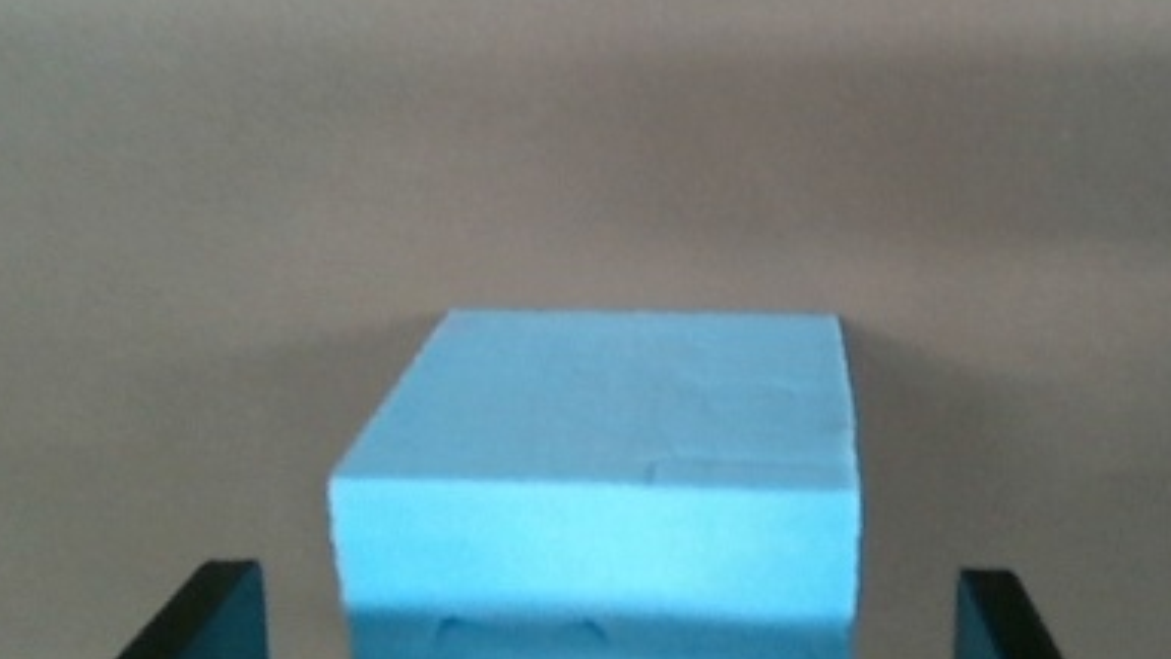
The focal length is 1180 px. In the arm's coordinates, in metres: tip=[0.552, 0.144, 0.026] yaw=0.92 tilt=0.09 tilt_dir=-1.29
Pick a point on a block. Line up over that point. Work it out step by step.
Block: pixel (602, 608)
Going straight down, the gripper lands at: (622, 596)
Error right in the image ≈ 0.002 m
Error up in the image ≈ 0.018 m
Image right, in the arm's axes = (cos(yaw), sin(yaw)) = (cos(0.92), sin(0.92)) = (0.606, 0.796)
Image up, in the arm's axes = (-sin(yaw), cos(yaw)) = (-0.796, 0.606)
Move = error right × image right + error up × image up = 0.002 × (0.606, 0.796) + 0.018 × (-0.796, 0.606) = (-0.013, 0.012) m
New position = tip + move = (0.552, 0.144) + (-0.013, 0.012) = (0.539, 0.156) m
Distance to move = √((-0.013)² + 0.012²) = 0.018 m
Lined up already (within 0.02 m)? 0.018 < 0.02, so yes
